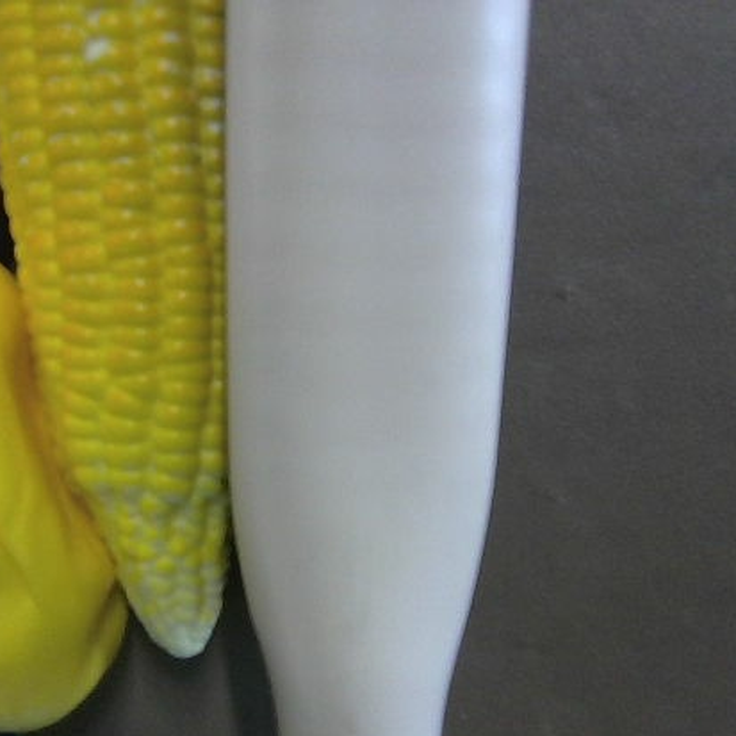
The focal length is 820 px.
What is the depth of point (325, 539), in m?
0.104
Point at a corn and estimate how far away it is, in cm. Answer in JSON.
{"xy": [106, 89], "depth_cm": 12.0}
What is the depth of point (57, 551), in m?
0.141
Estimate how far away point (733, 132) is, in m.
0.155
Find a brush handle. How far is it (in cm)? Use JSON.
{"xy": [375, 107], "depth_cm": 9.4}
